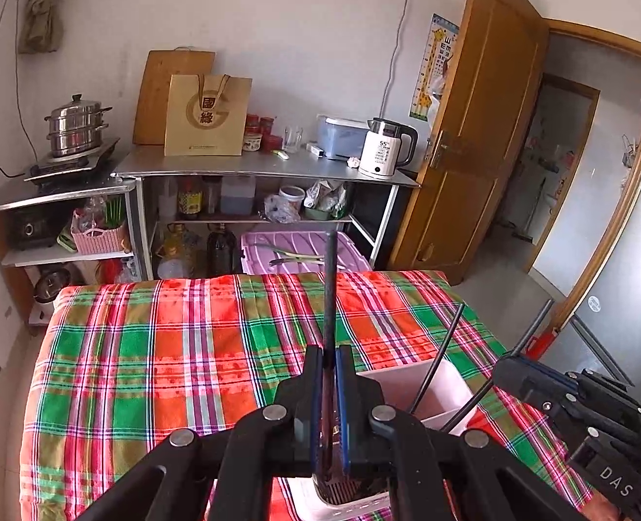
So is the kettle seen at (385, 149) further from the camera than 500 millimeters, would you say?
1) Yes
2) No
1)
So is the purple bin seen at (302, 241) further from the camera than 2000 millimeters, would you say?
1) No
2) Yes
1)
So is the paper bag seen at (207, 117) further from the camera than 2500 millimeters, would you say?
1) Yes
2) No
2)
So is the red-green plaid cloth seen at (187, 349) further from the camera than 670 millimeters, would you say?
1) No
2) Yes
1)
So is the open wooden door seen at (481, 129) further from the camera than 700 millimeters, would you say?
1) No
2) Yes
2)
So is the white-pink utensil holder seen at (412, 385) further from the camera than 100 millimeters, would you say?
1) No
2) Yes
2)
